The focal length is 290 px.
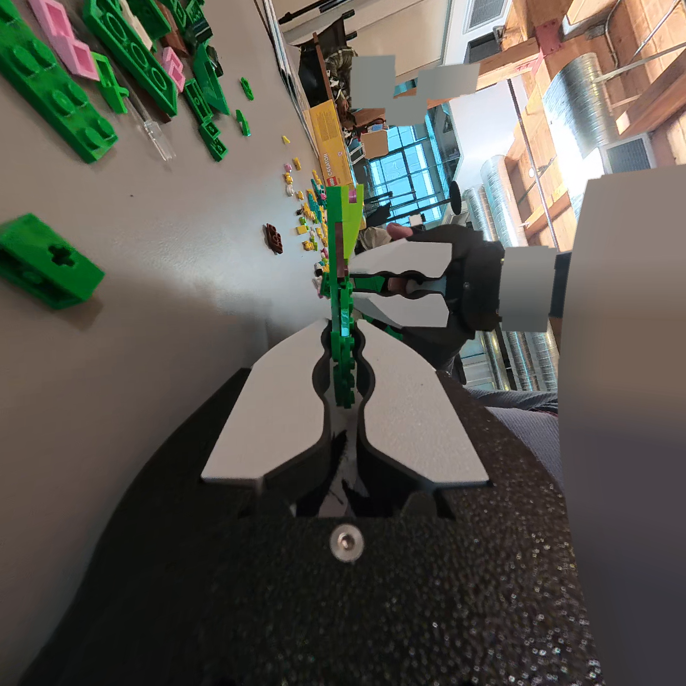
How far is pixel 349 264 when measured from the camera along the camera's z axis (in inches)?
7.59

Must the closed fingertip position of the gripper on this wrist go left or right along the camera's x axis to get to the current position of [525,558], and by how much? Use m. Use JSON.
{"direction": "right", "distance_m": 0.031}

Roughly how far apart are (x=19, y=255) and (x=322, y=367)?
0.242 feet

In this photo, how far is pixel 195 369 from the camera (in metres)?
0.10

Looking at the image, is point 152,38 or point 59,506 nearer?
point 59,506

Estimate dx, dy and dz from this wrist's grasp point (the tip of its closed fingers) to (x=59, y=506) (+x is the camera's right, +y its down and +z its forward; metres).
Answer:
(-0.056, 0.042, -0.087)

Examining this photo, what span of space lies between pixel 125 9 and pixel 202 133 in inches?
1.78

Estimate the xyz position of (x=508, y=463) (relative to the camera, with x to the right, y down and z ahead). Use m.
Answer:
(0.039, 0.028, 0.067)

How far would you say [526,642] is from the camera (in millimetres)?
40

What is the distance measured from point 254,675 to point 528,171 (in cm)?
614.3

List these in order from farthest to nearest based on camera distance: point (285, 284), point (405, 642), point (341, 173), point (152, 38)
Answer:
1. point (341, 173)
2. point (285, 284)
3. point (152, 38)
4. point (405, 642)

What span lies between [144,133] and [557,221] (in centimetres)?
547.2

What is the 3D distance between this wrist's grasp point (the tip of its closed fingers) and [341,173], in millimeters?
595

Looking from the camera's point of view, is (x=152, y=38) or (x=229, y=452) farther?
(x=152, y=38)

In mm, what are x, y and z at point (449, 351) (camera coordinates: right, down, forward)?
(111, 9, 299)

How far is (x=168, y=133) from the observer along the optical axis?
0.12m

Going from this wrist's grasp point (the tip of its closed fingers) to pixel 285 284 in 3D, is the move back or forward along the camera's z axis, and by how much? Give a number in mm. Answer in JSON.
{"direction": "forward", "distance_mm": 74}

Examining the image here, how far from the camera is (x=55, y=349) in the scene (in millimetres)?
63

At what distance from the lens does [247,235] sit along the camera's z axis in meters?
0.17

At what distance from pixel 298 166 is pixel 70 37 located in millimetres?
321

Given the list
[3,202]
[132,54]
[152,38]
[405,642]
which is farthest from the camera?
[152,38]

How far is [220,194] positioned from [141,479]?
0.14m

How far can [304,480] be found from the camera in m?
0.07

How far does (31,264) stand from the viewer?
0.06m

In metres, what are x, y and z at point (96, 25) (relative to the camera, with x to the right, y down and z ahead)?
(-0.075, -0.097, 0.088)

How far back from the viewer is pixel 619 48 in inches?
108.00

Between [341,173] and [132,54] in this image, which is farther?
[341,173]
